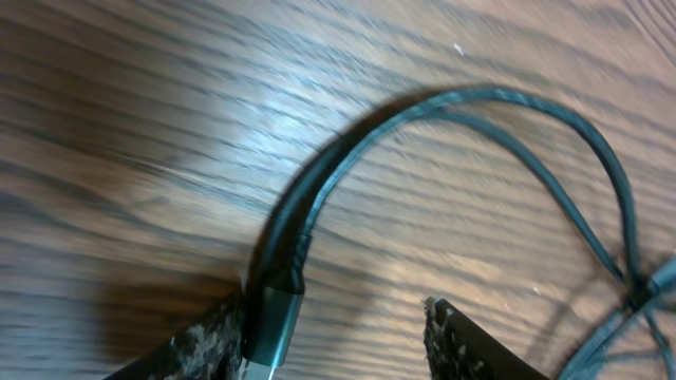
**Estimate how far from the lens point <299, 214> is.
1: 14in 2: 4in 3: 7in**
2: 4in

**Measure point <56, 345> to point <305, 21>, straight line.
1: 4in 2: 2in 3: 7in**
1: 4in

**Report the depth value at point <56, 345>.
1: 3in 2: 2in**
1: 3in

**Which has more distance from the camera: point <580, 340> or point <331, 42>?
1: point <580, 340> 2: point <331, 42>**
1: point <580, 340>

